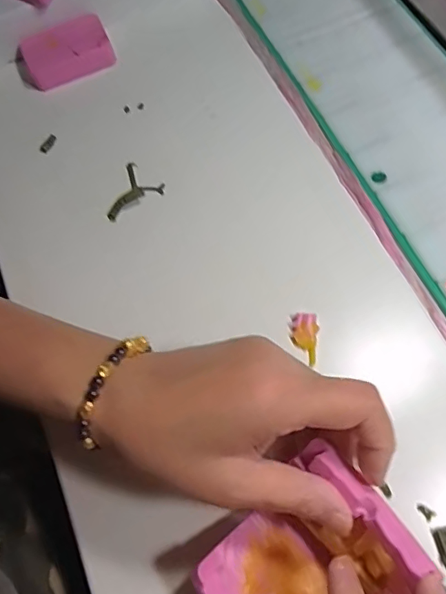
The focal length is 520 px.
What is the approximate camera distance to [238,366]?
229 mm

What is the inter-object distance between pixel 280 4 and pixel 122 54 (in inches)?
5.65

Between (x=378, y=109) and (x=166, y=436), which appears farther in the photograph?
(x=378, y=109)

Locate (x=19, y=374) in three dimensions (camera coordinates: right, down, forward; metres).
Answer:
(-0.100, 0.037, 0.259)

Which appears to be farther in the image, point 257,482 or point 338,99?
point 338,99

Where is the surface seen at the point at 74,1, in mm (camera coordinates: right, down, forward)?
(-125, -251, 427)

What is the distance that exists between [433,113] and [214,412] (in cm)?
29.7

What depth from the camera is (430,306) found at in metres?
0.339

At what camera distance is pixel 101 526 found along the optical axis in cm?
31.0

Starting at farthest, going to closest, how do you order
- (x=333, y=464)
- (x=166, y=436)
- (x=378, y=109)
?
(x=378, y=109) → (x=333, y=464) → (x=166, y=436)

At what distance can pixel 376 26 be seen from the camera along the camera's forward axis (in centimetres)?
41.8

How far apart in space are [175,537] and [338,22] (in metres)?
0.405

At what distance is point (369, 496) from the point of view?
0.239 meters

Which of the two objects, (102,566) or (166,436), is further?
(102,566)

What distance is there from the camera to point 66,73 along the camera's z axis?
433 millimetres

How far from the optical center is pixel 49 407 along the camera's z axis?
25.0 centimetres

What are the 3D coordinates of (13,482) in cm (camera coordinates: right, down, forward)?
(-17.0, 15.0, 43.3)

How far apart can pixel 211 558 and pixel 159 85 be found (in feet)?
1.277

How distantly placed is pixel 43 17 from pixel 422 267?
366mm

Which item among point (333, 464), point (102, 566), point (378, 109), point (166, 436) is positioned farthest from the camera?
point (378, 109)

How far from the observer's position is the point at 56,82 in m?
0.436

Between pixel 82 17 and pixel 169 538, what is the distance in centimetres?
41.0

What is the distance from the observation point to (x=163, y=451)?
0.224m
